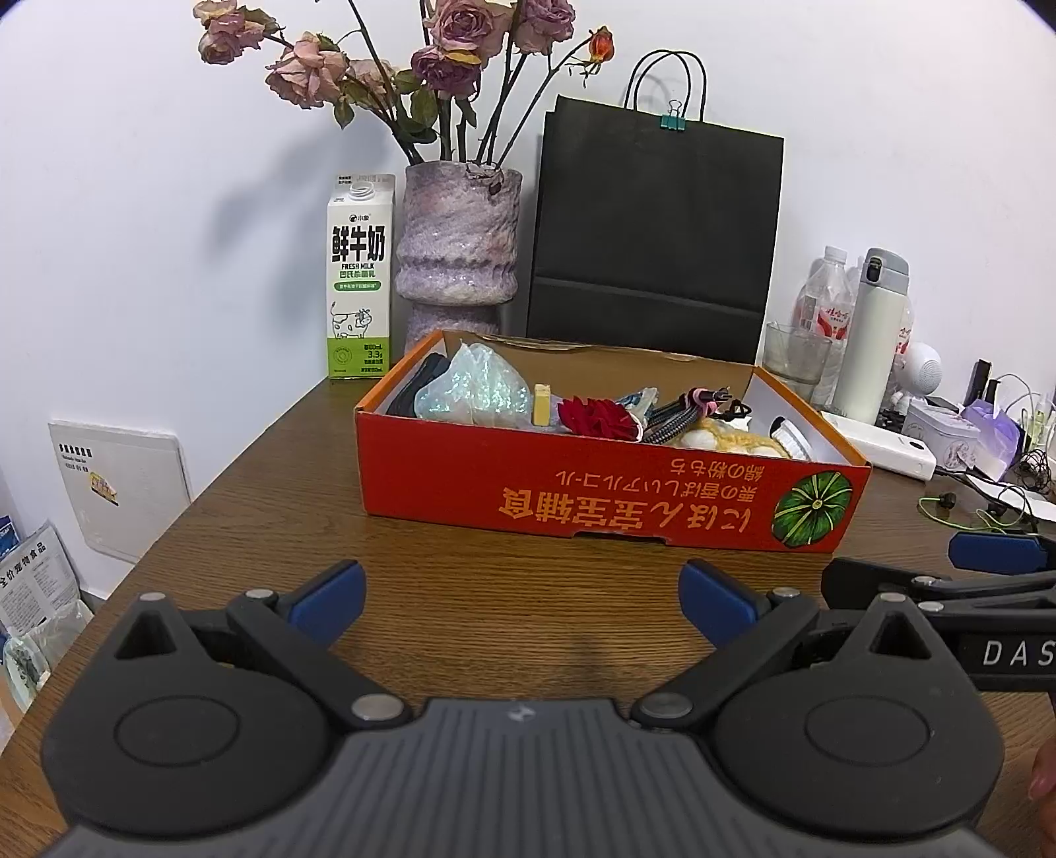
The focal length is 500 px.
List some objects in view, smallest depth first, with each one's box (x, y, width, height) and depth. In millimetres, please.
- iridescent plastic bag: [414, 343, 118, 86]; 272 mm
- red cardboard box: [355, 331, 516, 221]; 279 mm
- dark red scrunchie: [558, 397, 80, 44]; 286 mm
- dried pink rose: [265, 32, 83, 77]; 297 mm
- dried pink rose: [424, 0, 89, 63]; 300 mm
- dried pink rose: [513, 0, 63, 55]; 317 mm
- dried pink rose: [411, 46, 70, 51]; 333 mm
- dried pink rose: [347, 59, 49, 51]; 395 mm
- purple ceramic vase: [395, 161, 127, 187]; 454 mm
- white thermos bottle: [832, 248, 77, 177]; 459 mm
- milk carton: [326, 174, 69, 204]; 463 mm
- black paper bag: [527, 97, 256, 266]; 467 mm
- clear drinking glass: [763, 323, 69, 79]; 503 mm
- clear plastic bottle: [793, 246, 62, 161]; 539 mm
- small white fan: [892, 343, 50, 72]; 552 mm
- white router box: [49, 421, 141, 142]; 727 mm

